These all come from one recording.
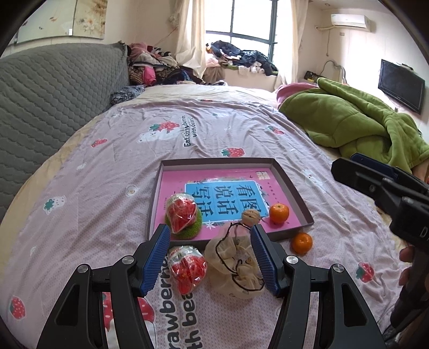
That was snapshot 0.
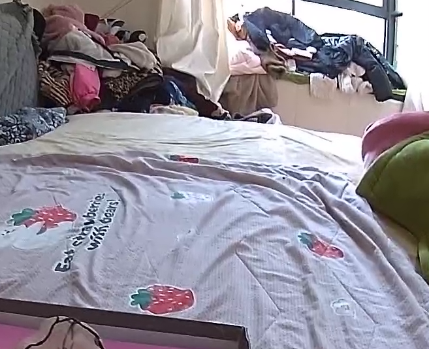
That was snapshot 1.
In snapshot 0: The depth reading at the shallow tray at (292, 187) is 0.35 m.
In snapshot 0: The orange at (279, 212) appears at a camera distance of 0.28 m.
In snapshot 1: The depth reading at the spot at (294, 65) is 2.79 m.
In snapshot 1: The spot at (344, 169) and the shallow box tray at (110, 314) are 0.90 m apart.
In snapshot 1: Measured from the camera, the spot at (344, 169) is 1.11 m away.
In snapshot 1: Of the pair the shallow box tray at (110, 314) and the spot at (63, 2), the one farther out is the spot at (63, 2).
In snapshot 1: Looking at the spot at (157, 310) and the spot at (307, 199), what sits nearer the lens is the spot at (157, 310).
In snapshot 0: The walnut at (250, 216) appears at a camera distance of 0.28 m.
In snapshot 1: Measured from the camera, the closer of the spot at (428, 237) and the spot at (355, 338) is the spot at (355, 338).
